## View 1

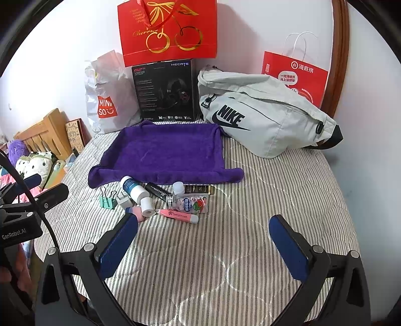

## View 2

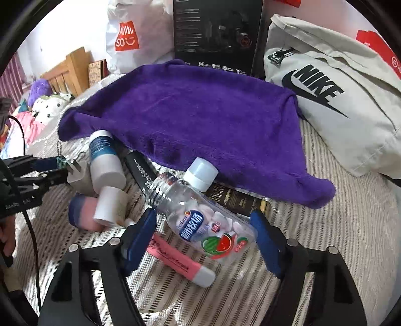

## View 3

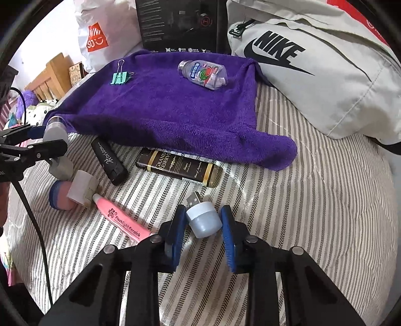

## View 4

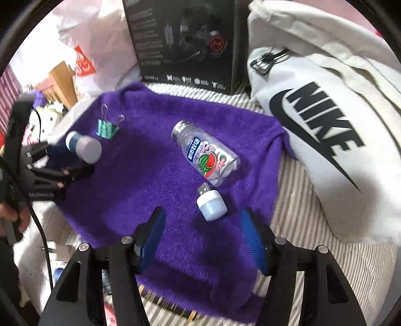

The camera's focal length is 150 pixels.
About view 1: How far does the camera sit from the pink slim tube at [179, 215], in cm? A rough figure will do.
29 cm

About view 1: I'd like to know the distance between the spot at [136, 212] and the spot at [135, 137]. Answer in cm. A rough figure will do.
29 cm

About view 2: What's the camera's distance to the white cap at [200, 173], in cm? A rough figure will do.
12 cm

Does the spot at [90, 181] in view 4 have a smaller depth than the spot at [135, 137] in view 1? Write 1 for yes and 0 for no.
1

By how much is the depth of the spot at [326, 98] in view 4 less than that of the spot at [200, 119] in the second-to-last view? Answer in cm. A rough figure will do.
8 cm

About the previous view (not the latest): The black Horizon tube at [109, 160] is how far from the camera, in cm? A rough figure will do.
14 cm

